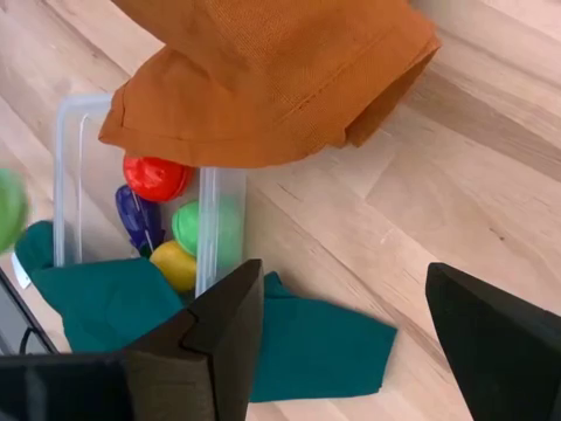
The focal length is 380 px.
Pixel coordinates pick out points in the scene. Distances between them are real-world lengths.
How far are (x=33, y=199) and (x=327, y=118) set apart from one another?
491 millimetres

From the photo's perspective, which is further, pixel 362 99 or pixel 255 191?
pixel 255 191

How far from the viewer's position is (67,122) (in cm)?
32.7

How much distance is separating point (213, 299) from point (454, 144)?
206 millimetres

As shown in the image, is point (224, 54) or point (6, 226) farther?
point (6, 226)

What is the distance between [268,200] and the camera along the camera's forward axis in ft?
1.010

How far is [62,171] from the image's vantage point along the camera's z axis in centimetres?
33.4

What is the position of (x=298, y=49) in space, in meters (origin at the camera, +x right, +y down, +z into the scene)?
(0.005, -0.045, 0.107)

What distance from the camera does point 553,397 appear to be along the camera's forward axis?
0.191 feet

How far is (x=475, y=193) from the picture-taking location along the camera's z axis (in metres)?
0.227

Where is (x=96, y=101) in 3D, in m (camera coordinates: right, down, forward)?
(-0.142, -0.085, 0.305)

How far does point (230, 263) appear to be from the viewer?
0.296 m

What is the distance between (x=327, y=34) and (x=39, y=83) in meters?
0.472

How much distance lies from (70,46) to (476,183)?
1.428ft

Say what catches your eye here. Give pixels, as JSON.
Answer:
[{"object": "clear tupperware", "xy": [221, 222]}]

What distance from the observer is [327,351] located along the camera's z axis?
278 millimetres

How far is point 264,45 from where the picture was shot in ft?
0.337
